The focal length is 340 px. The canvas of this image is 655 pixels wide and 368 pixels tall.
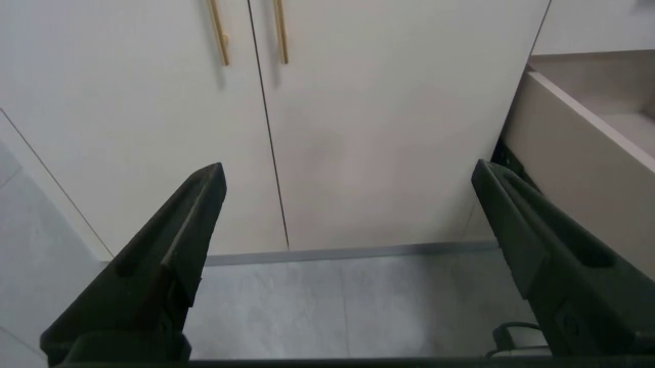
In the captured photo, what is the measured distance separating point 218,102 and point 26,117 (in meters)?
0.293

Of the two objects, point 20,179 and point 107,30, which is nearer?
point 107,30

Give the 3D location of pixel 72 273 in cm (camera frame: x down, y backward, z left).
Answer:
(17.2, -67.3, 51.5)

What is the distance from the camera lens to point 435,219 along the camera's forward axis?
741 mm

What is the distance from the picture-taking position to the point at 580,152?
446 millimetres

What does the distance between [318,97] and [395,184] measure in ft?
0.801

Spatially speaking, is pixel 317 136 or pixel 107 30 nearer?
pixel 107 30

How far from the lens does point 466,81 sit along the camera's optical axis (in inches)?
20.63

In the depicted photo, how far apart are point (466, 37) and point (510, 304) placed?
2.060 feet

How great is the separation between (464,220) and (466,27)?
0.426 metres

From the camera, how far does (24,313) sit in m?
0.561

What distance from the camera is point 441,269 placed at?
865 millimetres

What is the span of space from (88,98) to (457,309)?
837mm

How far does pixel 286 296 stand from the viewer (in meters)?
0.821

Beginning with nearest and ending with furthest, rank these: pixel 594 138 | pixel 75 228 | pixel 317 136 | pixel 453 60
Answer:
pixel 594 138
pixel 453 60
pixel 317 136
pixel 75 228

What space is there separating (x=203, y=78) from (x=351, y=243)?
1.563 ft

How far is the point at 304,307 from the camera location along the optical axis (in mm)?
800

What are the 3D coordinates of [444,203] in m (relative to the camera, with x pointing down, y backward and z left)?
(0.032, -0.709, -0.251)

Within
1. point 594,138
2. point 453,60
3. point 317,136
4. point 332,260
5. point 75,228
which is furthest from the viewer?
point 332,260

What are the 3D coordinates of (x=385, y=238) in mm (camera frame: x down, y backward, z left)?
(116, -778, -137)

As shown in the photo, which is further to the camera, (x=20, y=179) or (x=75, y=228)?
(x=75, y=228)

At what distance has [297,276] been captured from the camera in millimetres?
863

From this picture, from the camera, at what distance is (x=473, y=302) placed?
0.796 m
